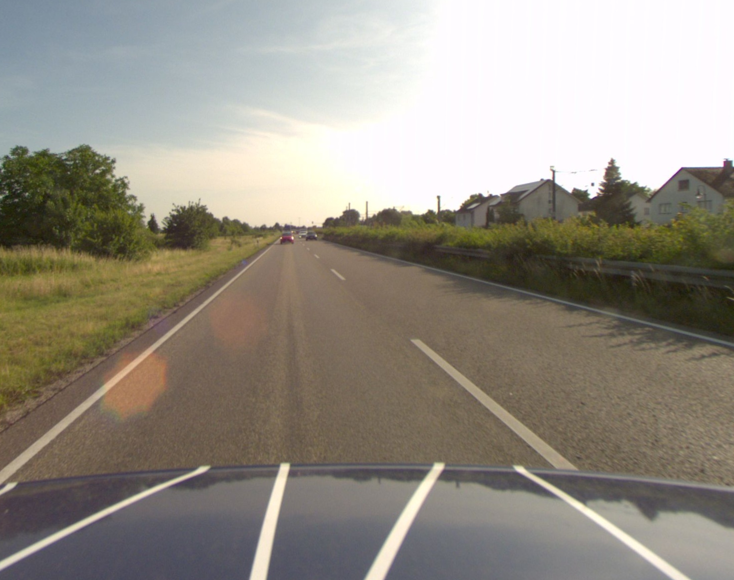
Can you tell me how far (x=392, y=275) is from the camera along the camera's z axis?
1643 cm

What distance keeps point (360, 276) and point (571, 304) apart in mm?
7279

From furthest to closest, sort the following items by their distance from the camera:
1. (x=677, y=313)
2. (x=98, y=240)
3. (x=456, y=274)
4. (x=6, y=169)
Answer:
(x=6, y=169) → (x=98, y=240) → (x=456, y=274) → (x=677, y=313)

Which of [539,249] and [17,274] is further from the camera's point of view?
[17,274]

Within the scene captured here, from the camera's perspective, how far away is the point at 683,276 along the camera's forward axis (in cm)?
845

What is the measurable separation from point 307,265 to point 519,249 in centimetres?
1074

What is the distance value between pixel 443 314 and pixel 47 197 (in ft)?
120

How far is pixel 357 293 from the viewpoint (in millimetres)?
12126

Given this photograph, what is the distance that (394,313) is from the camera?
925 centimetres

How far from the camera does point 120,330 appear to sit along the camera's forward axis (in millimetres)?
7662

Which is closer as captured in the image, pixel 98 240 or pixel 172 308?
pixel 172 308

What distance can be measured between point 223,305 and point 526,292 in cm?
733

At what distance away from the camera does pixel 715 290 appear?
26.1 ft

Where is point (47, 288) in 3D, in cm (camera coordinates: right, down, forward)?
(-1062, 4, 1354)

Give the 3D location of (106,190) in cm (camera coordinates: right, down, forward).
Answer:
(-2303, -857, 3599)

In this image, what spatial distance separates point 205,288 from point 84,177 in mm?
29407

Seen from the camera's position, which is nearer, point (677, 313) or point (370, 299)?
point (677, 313)

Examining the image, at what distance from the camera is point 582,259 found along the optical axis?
37.5ft

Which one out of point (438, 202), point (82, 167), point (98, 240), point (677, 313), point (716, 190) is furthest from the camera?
point (438, 202)

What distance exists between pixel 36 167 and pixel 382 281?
33.5 metres

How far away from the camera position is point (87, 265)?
76.0 feet

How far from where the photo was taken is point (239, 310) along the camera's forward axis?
961cm

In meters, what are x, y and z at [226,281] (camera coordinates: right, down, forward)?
(-4.92, -0.28, 15.12)
